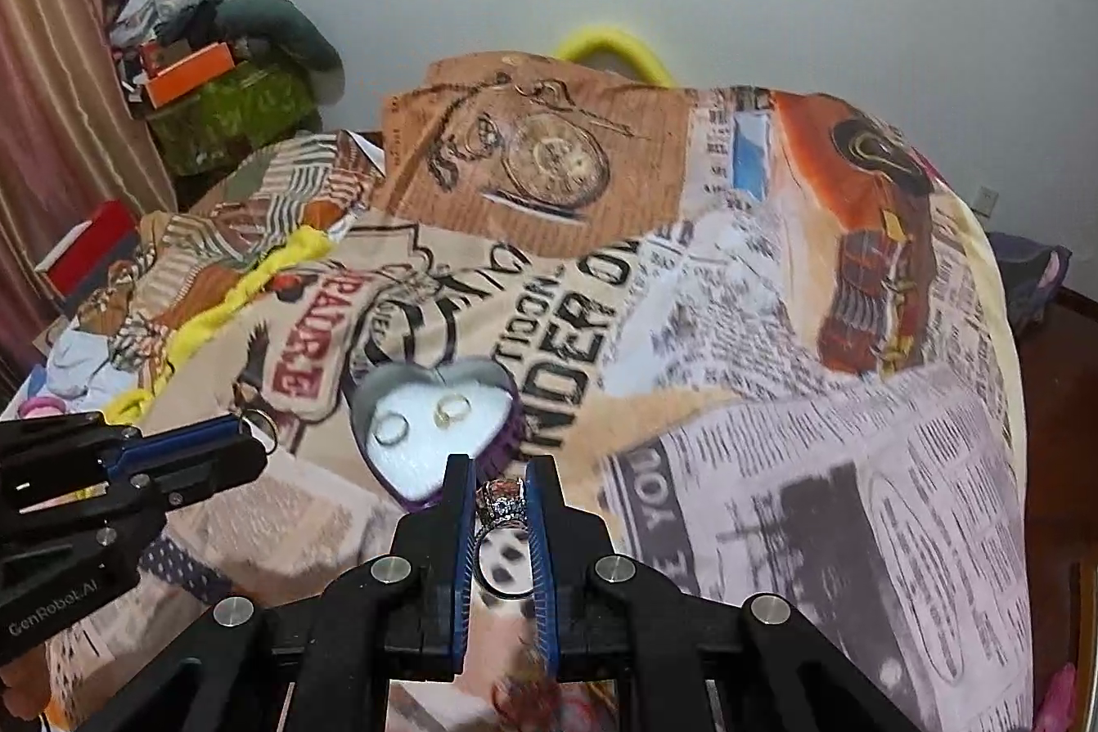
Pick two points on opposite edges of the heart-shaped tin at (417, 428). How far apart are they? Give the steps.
Real size ≈ 9.8 cm
Edge pixels: (361, 455), (514, 384)
Apparent size = √((514 - 361)² + (455 - 384)²) = 169 px
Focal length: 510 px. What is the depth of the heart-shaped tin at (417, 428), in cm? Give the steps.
Depth = focal length · real size / apparent size = 510 · 9.8 / 169 = 29.6 cm
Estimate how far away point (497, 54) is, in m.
0.659
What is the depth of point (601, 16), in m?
1.105
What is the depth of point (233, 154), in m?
1.126
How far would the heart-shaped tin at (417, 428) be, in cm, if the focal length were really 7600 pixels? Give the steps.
Depth = focal length · real size / apparent size = 7600 · 9.8 / 169 = 440.7 cm
